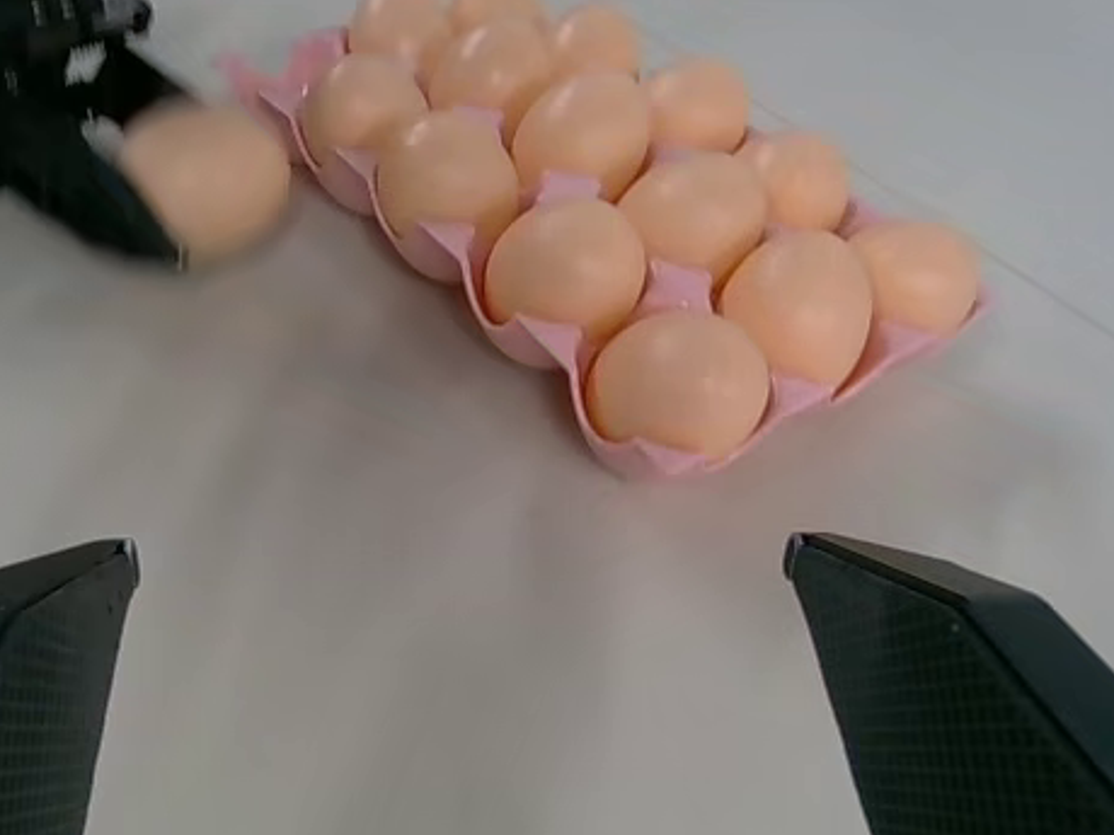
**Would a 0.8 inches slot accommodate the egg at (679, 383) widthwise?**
no

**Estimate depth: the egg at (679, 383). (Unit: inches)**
8.7

